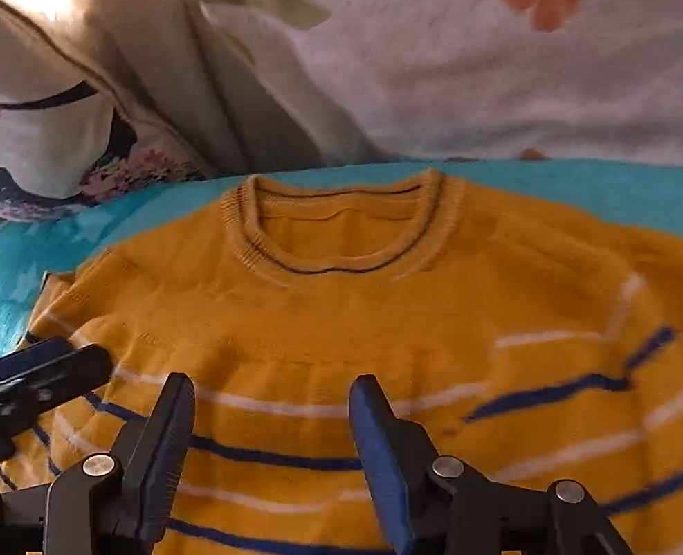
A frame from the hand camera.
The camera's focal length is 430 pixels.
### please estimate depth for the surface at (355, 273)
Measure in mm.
209 millimeters

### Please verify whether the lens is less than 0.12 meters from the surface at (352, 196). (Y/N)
N

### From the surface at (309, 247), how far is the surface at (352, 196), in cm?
3.8 centimeters

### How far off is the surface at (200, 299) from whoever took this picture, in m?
0.233 meters

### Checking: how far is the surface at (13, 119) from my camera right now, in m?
0.227 meters

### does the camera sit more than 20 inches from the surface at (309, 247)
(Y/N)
N

